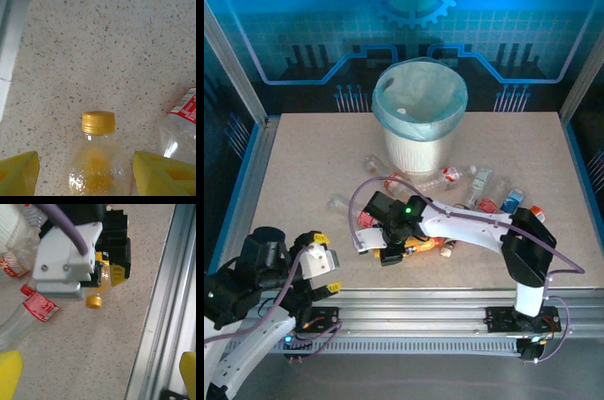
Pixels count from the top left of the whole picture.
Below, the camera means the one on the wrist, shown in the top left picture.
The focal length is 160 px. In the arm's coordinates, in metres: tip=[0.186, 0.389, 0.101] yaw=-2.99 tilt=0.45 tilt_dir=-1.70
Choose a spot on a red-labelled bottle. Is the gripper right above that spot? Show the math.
Red-labelled bottle: pixel (193, 118)
Going straight down, the gripper lands at: (74, 128)
Gap right in the image ~ 0.106 m
Gap up in the image ~ 0.014 m
Image right, in the arm's axes = (cos(yaw), sin(yaw)) = (cos(-2.99), sin(-2.99)) = (-0.989, -0.151)
Image up, in the arm's axes = (-sin(yaw), cos(yaw)) = (0.151, -0.989)
Move = gap right * image right + gap up * image up = 0.106 * (-0.989, -0.151) + 0.014 * (0.151, -0.989) = (-0.103, -0.030) m
Target = tip + move = (0.186, 0.389) + (-0.103, -0.030) = (0.083, 0.359) m
Distance to move = sqrt((-0.103)**2 + (-0.030)**2) = 0.107 m
Lined up (within 0.02 m)? 0.107 >= 0.02, so no
